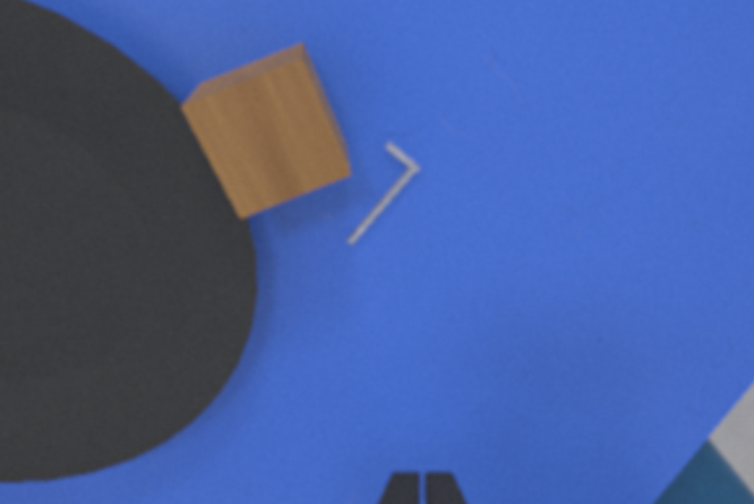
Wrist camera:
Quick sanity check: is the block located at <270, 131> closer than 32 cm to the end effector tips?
Yes.
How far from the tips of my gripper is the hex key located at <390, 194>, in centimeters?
The hex key located at <390, 194> is 17.5 cm away.
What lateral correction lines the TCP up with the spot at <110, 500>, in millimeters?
Probably 168 mm left.
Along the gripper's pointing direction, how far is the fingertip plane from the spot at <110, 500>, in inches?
5.6 in.
